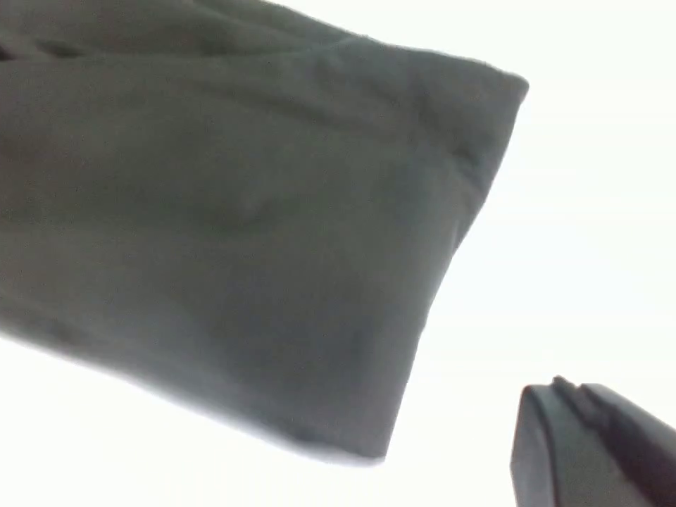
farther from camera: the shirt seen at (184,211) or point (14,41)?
point (14,41)
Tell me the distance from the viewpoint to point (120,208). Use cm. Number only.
32.2
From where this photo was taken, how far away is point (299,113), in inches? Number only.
13.7
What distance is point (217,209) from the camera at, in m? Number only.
0.318
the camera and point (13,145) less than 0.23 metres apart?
No.
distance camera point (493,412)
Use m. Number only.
0.327
